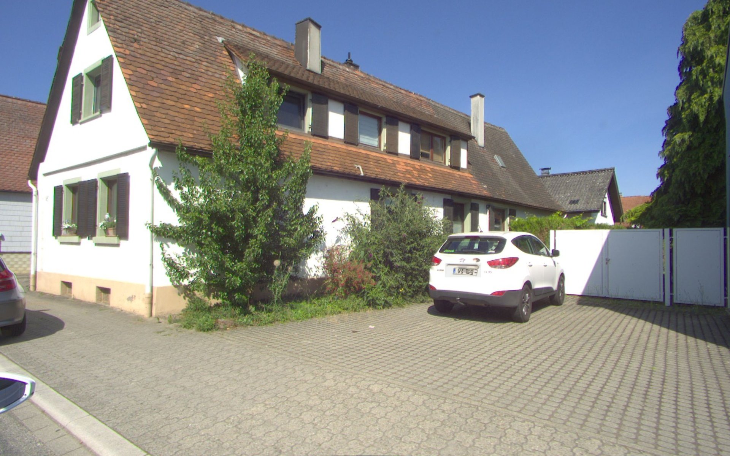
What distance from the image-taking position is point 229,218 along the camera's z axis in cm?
653

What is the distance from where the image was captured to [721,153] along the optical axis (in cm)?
1103

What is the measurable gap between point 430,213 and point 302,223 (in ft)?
13.1

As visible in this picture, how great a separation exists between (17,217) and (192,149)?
13.4m

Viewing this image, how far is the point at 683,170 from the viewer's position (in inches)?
463

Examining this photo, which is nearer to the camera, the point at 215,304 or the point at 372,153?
the point at 215,304

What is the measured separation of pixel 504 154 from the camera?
1878 cm

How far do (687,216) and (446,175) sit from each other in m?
7.59

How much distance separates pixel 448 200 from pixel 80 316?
10.2 meters

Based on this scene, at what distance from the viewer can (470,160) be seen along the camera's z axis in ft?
51.0

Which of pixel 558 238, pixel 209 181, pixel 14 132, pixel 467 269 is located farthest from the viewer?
pixel 14 132

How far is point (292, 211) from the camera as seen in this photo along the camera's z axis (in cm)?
728

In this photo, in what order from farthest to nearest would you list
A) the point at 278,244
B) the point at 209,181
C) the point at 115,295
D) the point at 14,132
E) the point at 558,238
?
the point at 14,132 → the point at 558,238 → the point at 115,295 → the point at 278,244 → the point at 209,181

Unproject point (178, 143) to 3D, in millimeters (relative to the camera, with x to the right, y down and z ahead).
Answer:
(-3506, -1646, 7002)

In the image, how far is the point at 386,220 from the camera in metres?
9.39

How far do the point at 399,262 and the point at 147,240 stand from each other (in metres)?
5.26

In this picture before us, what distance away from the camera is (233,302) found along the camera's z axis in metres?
7.80

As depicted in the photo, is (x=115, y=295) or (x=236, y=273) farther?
(x=115, y=295)

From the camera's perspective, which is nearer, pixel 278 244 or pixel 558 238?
pixel 278 244

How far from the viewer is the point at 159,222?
7.42 meters

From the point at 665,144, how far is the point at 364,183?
11.6 metres

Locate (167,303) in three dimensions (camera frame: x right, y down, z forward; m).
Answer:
(-3.75, 1.24, 7.08)

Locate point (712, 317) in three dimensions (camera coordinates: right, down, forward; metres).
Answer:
(7.25, 1.66, 7.80)
